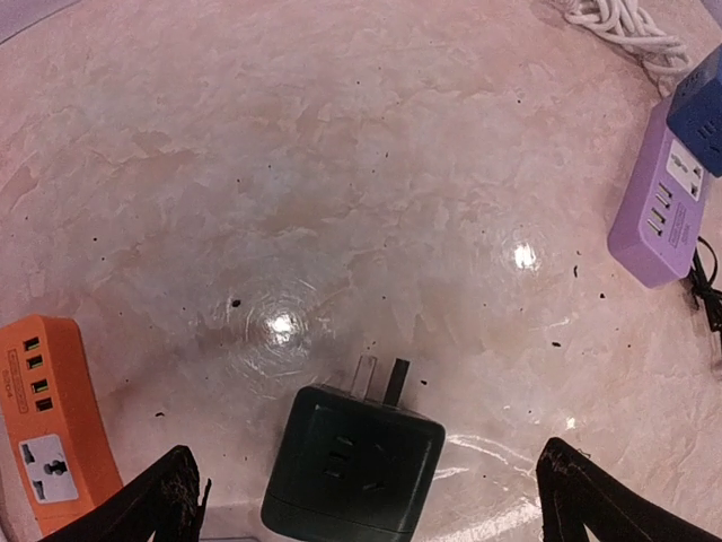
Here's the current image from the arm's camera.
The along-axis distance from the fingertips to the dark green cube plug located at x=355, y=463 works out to 0.9 in.
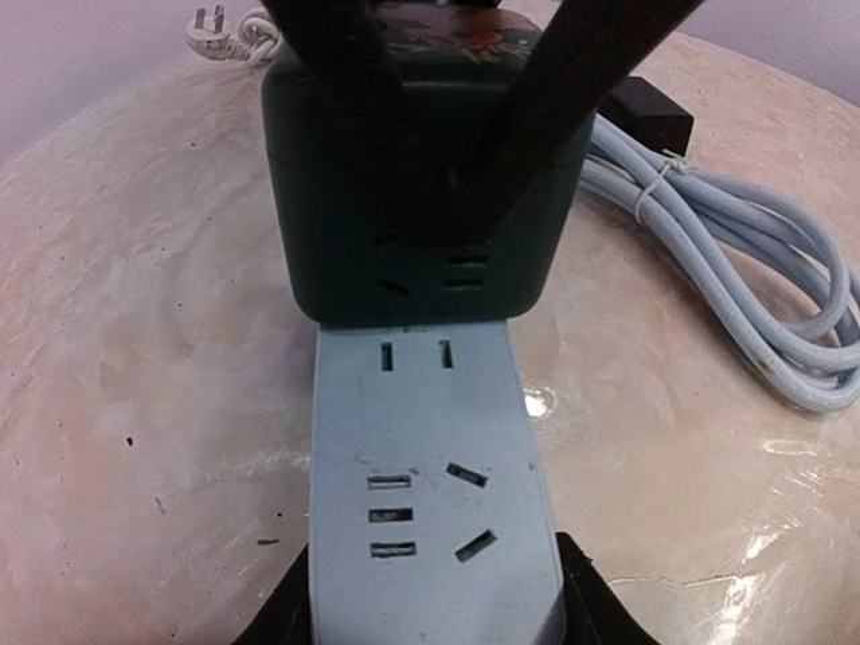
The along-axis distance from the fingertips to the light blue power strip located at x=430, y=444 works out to 0.3 in.
